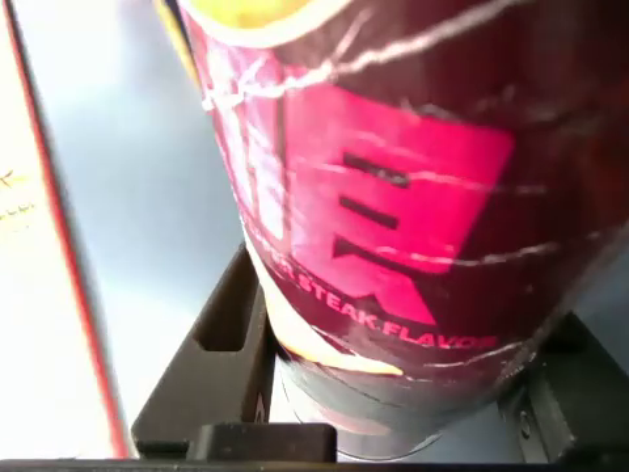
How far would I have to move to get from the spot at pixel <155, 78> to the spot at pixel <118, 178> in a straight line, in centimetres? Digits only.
10.2
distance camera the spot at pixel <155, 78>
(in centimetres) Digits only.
36.7
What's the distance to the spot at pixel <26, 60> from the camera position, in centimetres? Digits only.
40.5
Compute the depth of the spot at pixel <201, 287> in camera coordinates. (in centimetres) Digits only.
26.8
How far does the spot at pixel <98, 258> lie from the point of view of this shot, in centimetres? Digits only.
28.9
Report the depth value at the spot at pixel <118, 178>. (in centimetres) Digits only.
32.0
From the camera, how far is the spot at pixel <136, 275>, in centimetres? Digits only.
27.9
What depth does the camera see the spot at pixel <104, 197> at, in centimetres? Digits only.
31.3
